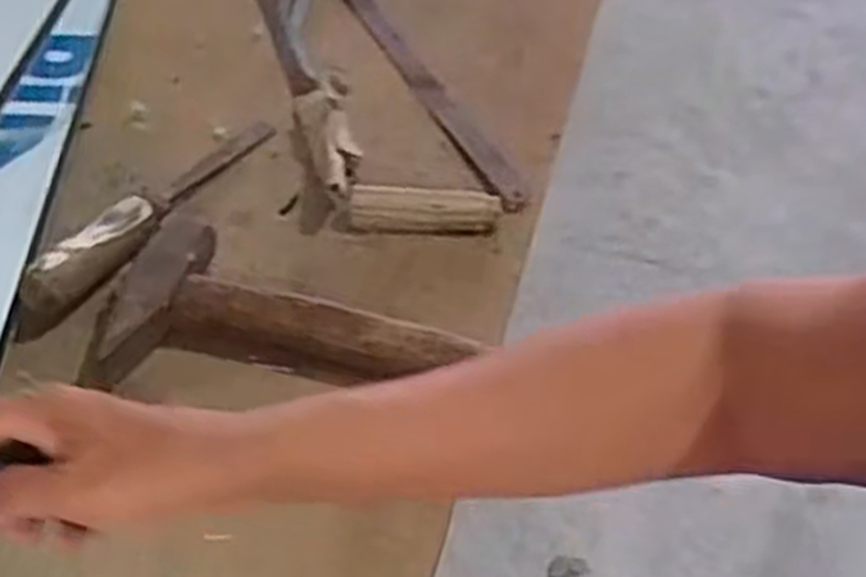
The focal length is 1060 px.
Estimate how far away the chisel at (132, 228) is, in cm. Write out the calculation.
Edges: (15, 339), (260, 123)
Physical size ≈ 22.4 cm
Size in pixels = √((260 − 15)² + (339 − 123)²) = 327 px
Depth = focal length × physical size / size in pixels = 1060 × 22.4 / 327 = 72.6 cm
